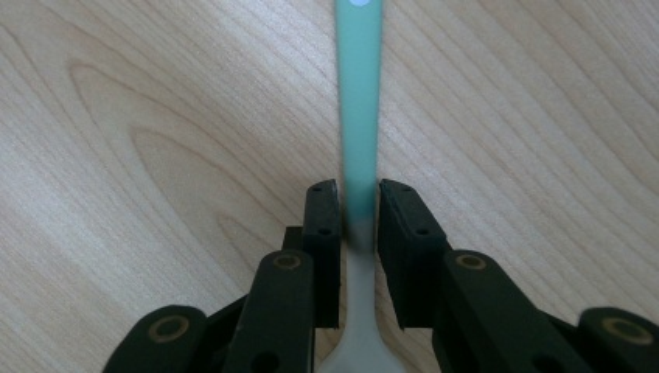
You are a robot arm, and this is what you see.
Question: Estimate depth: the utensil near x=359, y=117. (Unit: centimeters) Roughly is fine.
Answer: 9 cm

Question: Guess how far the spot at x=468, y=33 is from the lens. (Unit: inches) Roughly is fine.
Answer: 4 in

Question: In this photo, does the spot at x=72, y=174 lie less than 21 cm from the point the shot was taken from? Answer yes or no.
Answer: yes

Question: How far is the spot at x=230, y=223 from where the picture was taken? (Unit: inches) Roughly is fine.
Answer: 4 in

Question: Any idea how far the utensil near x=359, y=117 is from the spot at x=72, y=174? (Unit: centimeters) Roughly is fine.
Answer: 10 cm

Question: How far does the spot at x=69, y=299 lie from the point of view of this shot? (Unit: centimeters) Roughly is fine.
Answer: 12 cm

